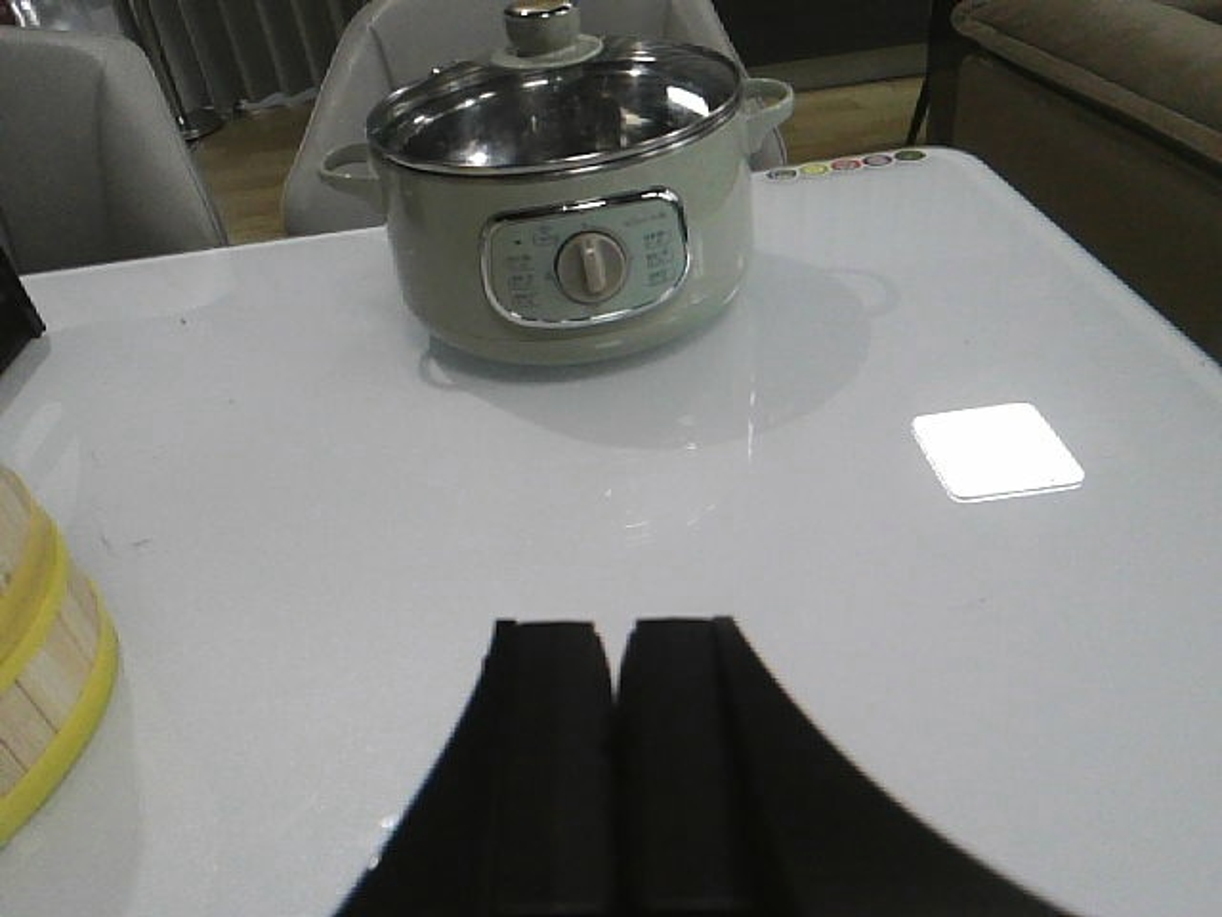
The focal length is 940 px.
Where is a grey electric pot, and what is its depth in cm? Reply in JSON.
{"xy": [562, 180], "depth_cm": 50.8}
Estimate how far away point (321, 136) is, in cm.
88.3
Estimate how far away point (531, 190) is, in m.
0.511
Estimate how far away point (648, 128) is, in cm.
54.0
